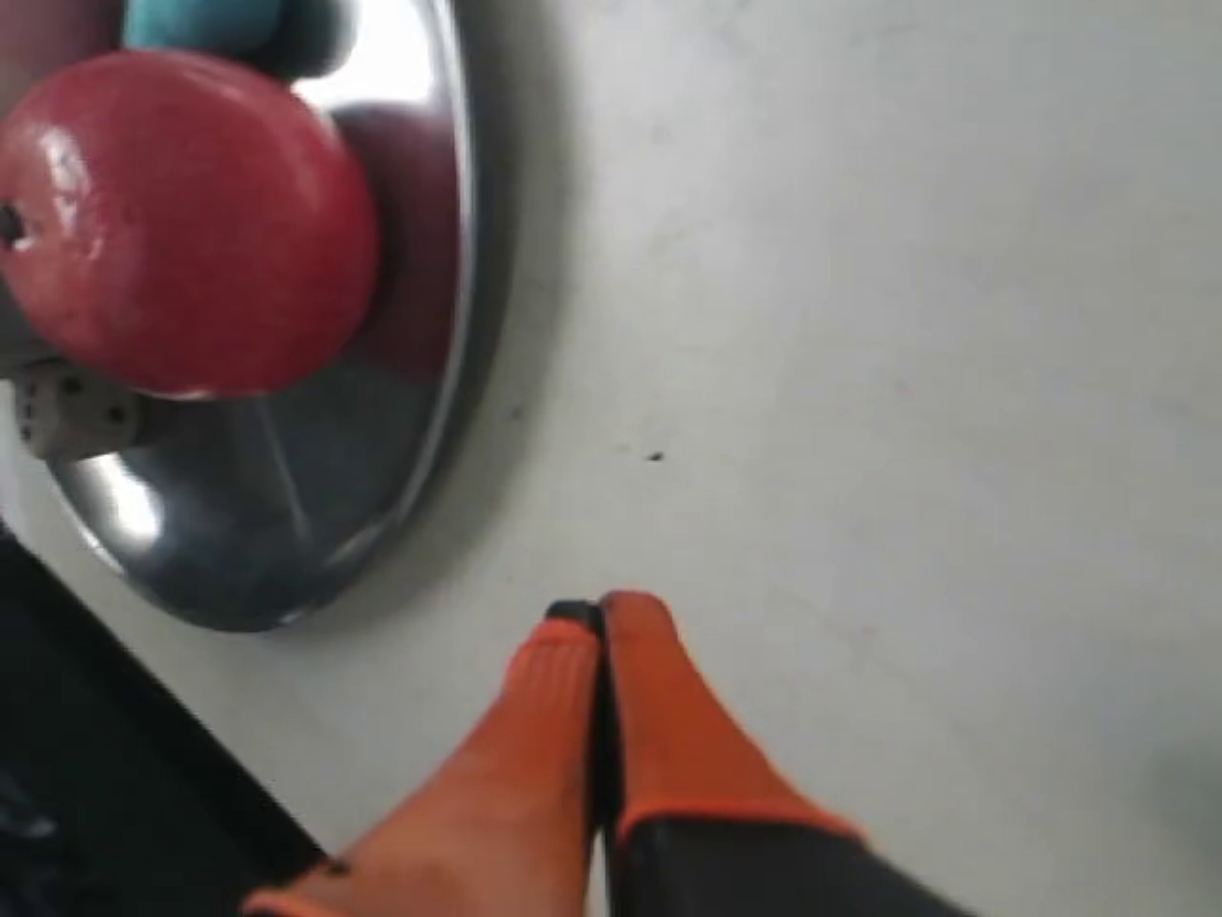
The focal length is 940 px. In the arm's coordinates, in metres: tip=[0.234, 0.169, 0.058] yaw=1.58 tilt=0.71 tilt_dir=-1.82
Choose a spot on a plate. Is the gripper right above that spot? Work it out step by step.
Plate: at (346, 497)
Spot straight below the gripper: (835, 547)
Error right in the image ≈ -0.139 m
Error up in the image ≈ -0.016 m (as if seen from straight overhead; perspective puts the point's pixel above the landing spot)
Image right, in the arm's axes = (cos(yaw), sin(yaw)) = (cos(1.58), sin(1.58)) = (-0.009, 1.000)
Image up, in the arm's axes = (-sin(yaw), cos(yaw)) = (-1.000, -0.009)
Move = error right * image right + error up * image up = -0.139 * (-0.009, 1.000) + (-0.016) * (-1.000, -0.009) = (0.017, -0.139) m
Goal = tip + move = (0.234, 0.169) + (0.017, -0.139) = (0.251, 0.030) m
Length of the move = sqrt(0.017^2 + (-0.139)^2) = 0.140 m
Lined up (within 0.02 m)? 0.140 >= 0.02, so no
